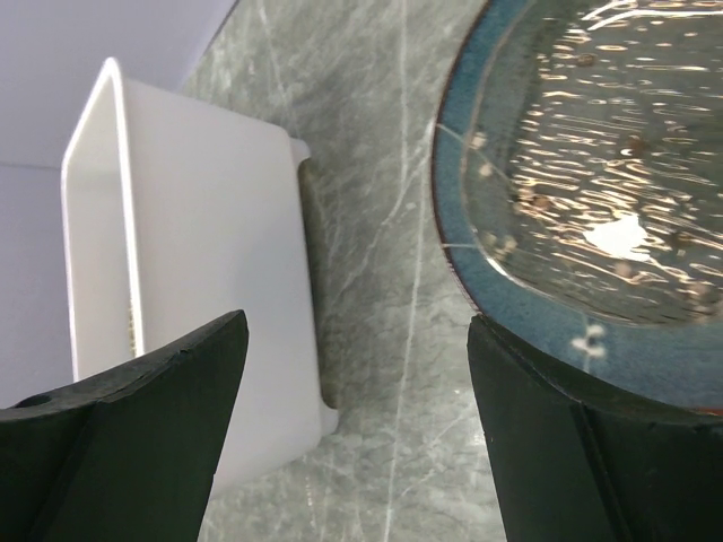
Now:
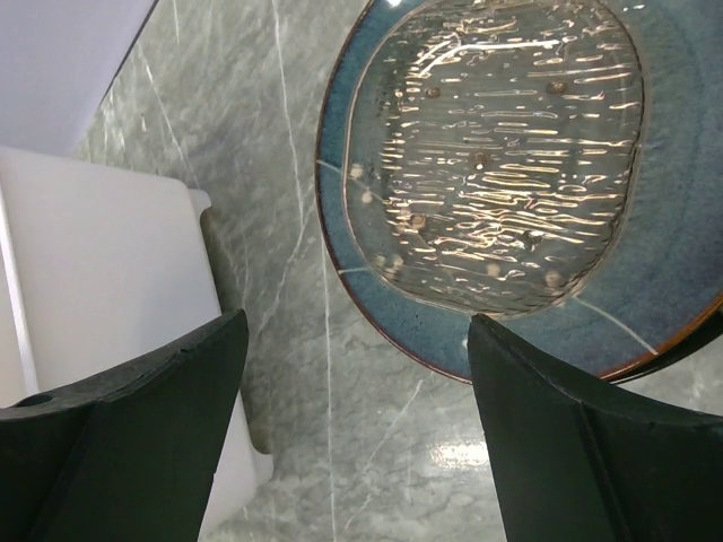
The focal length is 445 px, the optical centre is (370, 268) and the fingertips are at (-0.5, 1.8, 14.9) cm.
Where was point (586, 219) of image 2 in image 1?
out of view
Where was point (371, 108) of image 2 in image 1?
[506, 73]
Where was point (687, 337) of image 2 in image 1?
out of view
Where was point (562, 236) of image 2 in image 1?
[719, 245]
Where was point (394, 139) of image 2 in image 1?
[530, 110]
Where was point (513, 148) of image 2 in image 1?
[675, 135]
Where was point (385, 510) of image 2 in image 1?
[447, 488]
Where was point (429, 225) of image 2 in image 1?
[553, 209]
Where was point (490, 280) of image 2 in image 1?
[618, 281]
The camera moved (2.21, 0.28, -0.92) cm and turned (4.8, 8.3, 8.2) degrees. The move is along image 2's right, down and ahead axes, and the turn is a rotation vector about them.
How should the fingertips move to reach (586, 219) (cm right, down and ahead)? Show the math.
Match in image 1: out of view, so can't triangulate
Depth by eye ≈ 18.6 cm
Right of the camera = (x - centre x) * depth / focal length = (586 - 370) * 18.6 / 445 = 9.0 cm
Down from the camera = (y - centre y) * depth / focal length = (219 - 268) * 18.6 / 445 = -2.0 cm
Offset = (right, down, depth) - fingertips = (9.0, -2.0, 18.6) - (-0.5, 1.8, 14.9) = (9.5, -3.8, 3.7) cm
Would the fingertips close on that exact spot? no
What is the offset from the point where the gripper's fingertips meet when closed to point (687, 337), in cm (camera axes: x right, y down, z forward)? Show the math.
Match in image 1: out of view, so can't triangulate
Depth by eye ≈ 15.9 cm
Right of the camera ≈ 11.5 cm
Down from the camera ≈ 2.5 cm
Offset = (right, down, depth) - fingertips = (11.5, 2.5, 15.9) - (-0.5, 1.8, 14.9) = (12.0, 0.7, 1.0) cm
Would the fingertips close on that exact spot? no
